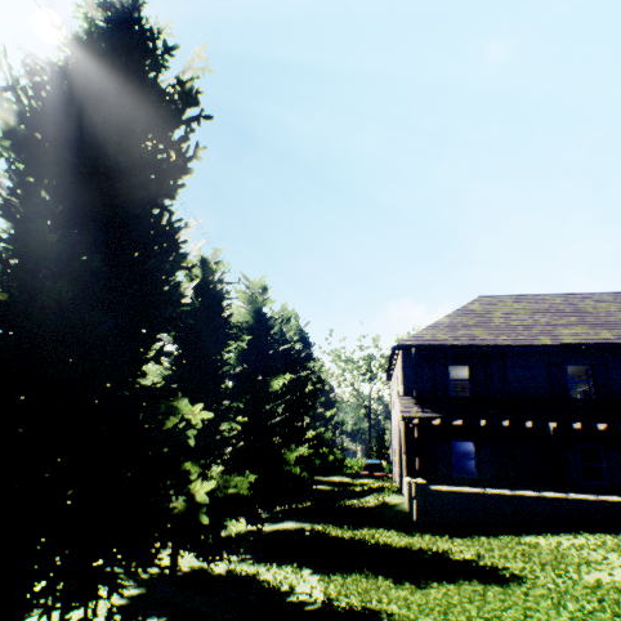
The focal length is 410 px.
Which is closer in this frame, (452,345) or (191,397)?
(191,397)

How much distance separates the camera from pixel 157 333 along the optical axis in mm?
6681

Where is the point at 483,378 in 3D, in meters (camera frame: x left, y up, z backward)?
(-7.95, -3.20, -19.55)

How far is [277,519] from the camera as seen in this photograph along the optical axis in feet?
62.0

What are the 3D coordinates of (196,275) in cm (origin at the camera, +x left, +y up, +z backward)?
(343, 102, -1214)

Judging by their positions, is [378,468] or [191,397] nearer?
[191,397]

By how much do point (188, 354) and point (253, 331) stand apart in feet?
20.0

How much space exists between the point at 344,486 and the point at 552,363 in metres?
14.6

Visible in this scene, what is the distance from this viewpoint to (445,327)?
21864 mm

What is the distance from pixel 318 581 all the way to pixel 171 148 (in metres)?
10.0

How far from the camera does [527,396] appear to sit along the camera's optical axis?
19.1 m

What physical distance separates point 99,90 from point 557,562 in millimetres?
13765

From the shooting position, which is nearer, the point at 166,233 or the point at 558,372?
the point at 166,233

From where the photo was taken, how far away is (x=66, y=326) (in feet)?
19.6

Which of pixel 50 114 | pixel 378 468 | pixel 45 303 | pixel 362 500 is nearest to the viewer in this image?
pixel 45 303

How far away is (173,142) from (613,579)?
38.8 ft

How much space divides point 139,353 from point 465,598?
23.9ft

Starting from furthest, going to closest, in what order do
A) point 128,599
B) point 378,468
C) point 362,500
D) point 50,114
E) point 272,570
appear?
point 378,468, point 362,500, point 272,570, point 128,599, point 50,114

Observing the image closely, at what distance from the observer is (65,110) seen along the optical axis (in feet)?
20.6

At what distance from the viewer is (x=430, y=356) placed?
20.2 meters

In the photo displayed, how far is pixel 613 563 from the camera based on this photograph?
946 cm

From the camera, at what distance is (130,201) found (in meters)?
6.93

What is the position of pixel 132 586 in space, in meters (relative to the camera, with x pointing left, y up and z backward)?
(4.24, -6.57, -9.16)
